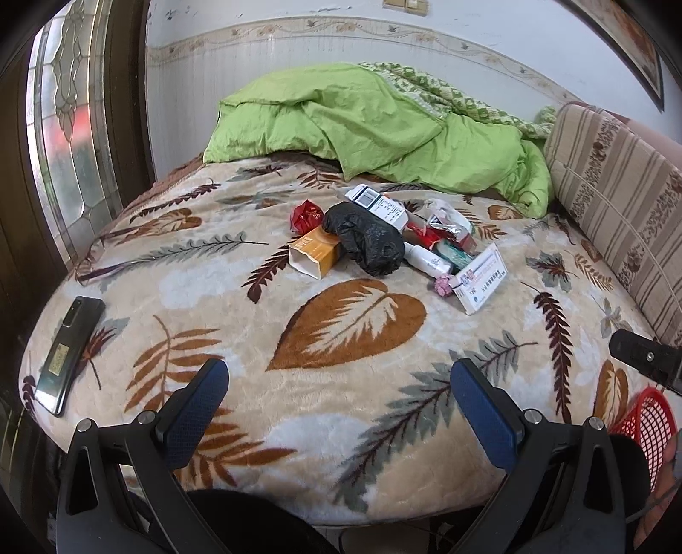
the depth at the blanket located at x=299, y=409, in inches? 7.4 inches.
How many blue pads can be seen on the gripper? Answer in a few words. Two blue pads
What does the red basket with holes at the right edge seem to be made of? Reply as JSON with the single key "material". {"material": "plastic"}
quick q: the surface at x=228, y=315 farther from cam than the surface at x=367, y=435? Yep.
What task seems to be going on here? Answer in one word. Tidying
